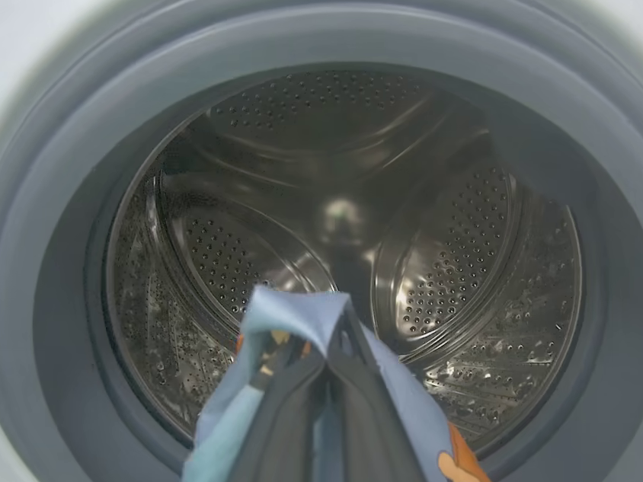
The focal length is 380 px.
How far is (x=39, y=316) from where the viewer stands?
16.9cm

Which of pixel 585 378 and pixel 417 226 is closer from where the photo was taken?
pixel 585 378

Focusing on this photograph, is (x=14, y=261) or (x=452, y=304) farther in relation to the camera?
(x=452, y=304)

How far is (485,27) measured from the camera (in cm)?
11.8

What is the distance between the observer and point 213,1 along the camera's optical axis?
11.9cm

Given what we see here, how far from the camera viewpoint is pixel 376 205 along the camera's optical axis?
499 millimetres

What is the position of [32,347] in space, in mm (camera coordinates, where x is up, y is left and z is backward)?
(-48, 129, -168)

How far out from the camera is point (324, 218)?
1.653 ft

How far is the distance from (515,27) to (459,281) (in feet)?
1.527

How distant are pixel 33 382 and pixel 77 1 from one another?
0.160 m

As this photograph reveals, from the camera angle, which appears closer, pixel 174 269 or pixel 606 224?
pixel 606 224

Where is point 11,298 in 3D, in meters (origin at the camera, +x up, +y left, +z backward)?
(-0.023, 0.127, -0.154)

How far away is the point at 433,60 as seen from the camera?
12.1 cm

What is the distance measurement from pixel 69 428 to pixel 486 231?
19.64 inches

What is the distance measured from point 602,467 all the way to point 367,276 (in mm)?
362

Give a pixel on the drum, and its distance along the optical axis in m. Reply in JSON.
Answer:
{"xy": [346, 225], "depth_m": 0.508}

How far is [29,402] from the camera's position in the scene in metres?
0.172

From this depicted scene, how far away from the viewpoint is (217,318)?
1.825 ft
